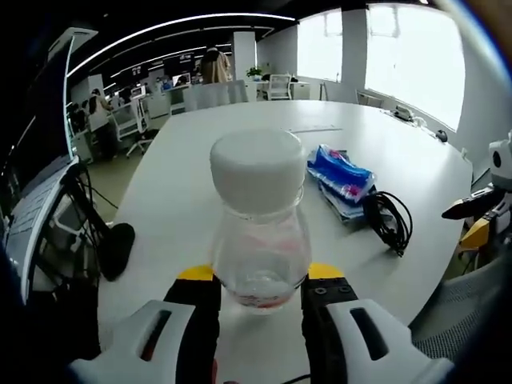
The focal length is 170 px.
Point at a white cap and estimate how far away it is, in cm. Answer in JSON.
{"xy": [258, 164], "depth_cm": 4.7}
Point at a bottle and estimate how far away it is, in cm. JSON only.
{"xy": [260, 248], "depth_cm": 6.5}
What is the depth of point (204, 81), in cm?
218.3
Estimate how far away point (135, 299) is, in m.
0.138
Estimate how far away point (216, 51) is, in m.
1.888
